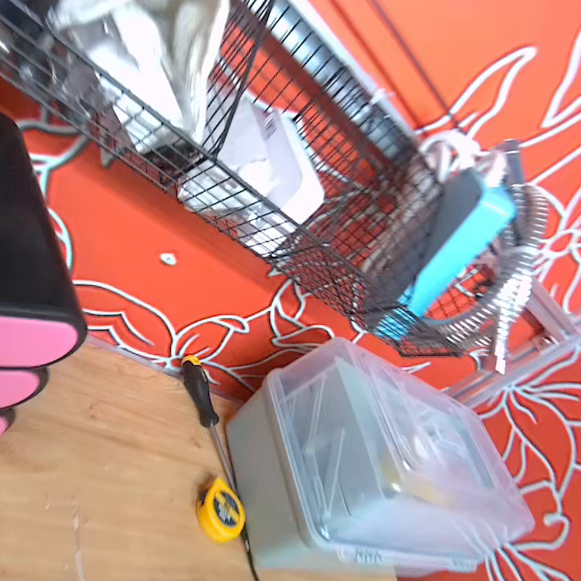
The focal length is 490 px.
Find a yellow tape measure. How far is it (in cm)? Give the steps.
Pixel: (221, 508)
Edges: (205, 489), (236, 537)
Size in pixels = sqrt((236 - 205)^2 + (537 - 489)^2) = 57 px
Actual size ≈ 6.2 cm
Distance from the camera = focal length * actual size / size in pixels = 490 * 6.2 / 57 = 53.3 cm
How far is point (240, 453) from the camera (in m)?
0.632
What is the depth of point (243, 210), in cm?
34.3
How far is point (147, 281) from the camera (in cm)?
56.2
